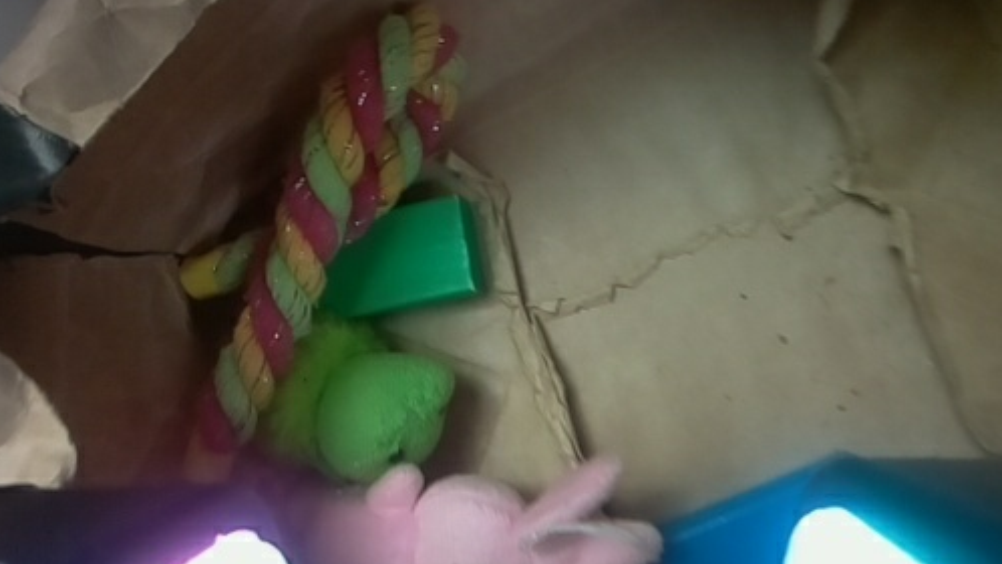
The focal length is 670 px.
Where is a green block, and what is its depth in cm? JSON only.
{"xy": [413, 258], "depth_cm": 19.7}
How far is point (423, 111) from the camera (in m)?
0.191
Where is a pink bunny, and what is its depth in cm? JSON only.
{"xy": [467, 540], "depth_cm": 16.2}
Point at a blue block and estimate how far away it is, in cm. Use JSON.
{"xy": [729, 558], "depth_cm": 18.1}
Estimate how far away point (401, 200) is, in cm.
20.6
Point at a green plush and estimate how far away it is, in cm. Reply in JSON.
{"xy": [367, 405], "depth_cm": 17.6}
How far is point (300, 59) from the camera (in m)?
0.176
